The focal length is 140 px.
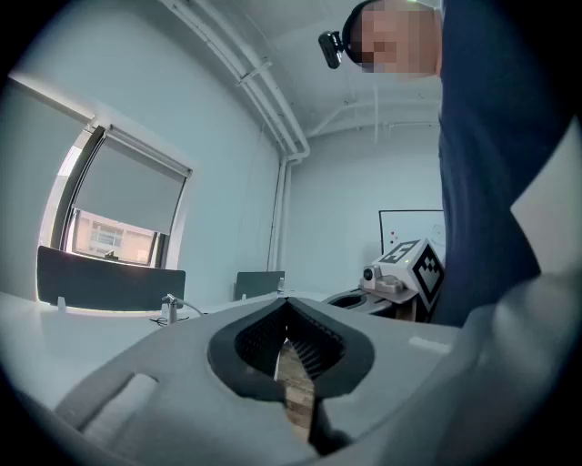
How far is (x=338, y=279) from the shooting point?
5.032 ft

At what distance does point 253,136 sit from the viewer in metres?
1.455

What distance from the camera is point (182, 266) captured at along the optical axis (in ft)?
2.405

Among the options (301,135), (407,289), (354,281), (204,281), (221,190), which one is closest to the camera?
(407,289)

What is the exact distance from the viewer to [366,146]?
5.978 feet

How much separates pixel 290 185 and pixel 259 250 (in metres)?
1.147

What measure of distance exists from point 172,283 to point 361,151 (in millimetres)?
2659

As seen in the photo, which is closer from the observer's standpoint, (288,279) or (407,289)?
(407,289)

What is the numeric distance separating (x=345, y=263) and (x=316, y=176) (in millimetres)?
1335

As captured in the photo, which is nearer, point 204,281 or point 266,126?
point 204,281

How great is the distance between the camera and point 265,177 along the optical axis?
1.668 metres

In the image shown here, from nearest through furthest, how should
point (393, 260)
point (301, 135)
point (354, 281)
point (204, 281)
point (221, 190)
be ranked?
point (393, 260) → point (204, 281) → point (221, 190) → point (354, 281) → point (301, 135)

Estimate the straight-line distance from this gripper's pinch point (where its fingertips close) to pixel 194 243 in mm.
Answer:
983

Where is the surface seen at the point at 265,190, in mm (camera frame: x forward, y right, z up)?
(1662, -307, 515)

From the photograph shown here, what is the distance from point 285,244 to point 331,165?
139.1 centimetres

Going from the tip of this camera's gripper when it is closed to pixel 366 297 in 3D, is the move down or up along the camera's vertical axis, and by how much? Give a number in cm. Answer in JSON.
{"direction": "down", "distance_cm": 2.7}

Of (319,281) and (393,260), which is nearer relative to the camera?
(393,260)

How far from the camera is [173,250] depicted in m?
0.770

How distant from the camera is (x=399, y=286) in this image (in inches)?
4.86

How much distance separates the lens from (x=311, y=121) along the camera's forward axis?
1.946 m

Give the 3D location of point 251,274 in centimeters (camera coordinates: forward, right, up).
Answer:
(118.8, -35.4, -38.7)

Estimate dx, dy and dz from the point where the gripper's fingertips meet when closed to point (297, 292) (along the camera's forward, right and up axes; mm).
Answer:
(1442, 78, -672)

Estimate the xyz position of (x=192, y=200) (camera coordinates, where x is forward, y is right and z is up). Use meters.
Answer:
(0.830, -0.687, 0.218)

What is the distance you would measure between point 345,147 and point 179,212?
2.375 meters

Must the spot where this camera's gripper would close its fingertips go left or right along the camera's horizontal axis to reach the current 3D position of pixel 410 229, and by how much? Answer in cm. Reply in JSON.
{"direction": "right", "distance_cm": 121.1}

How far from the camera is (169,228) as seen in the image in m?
0.823

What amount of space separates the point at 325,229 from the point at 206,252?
53.46 inches
